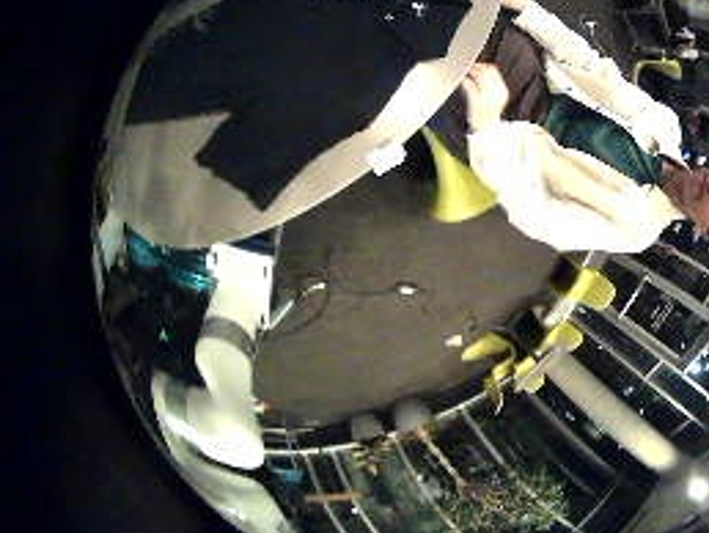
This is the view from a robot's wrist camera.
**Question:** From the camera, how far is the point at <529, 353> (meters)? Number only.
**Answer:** 1.797

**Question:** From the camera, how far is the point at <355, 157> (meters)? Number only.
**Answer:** 0.271

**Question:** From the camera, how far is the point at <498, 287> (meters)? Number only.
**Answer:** 1.608

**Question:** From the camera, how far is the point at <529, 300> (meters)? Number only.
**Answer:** 1.890

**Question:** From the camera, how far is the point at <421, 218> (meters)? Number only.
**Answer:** 1.126

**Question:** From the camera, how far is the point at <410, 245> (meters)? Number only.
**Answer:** 1.228

